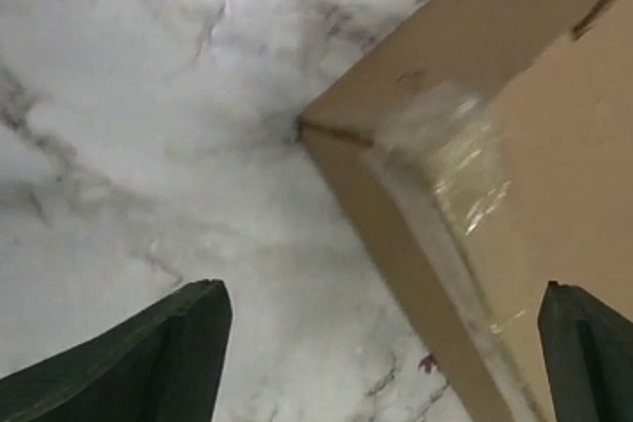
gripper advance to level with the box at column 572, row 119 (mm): 67
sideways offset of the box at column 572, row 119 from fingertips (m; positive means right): 0.052
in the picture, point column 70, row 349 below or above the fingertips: below
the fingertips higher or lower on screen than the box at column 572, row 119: lower
